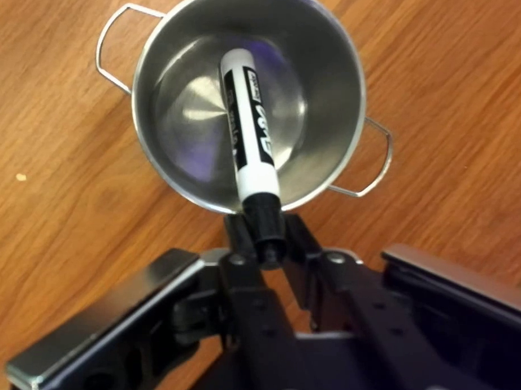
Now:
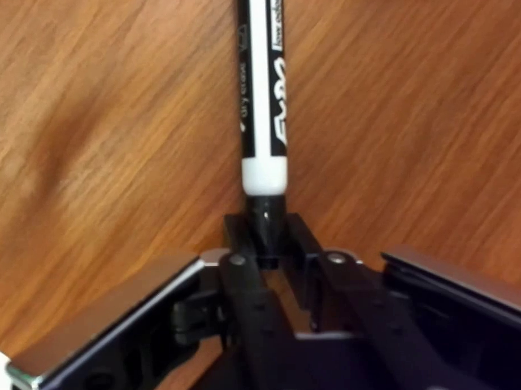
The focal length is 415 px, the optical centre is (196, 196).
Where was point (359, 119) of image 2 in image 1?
hidden
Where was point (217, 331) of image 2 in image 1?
on the gripper
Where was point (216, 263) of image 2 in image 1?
on the gripper
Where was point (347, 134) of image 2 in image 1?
hidden
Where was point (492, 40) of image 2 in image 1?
hidden
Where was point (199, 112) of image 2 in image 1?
hidden
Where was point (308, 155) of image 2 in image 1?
hidden
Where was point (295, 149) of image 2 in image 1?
hidden
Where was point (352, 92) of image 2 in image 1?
hidden
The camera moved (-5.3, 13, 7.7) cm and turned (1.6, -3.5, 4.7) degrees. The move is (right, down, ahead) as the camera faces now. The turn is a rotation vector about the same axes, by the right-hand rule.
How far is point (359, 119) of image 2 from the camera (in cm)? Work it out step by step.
Same point in image 1: hidden, so can't triangulate
Depth by eye ≈ 16.8 cm
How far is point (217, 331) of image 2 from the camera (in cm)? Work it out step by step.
Same point in image 1: it moves with the camera, so can't triangulate
Depth by eye ≈ 12.5 cm
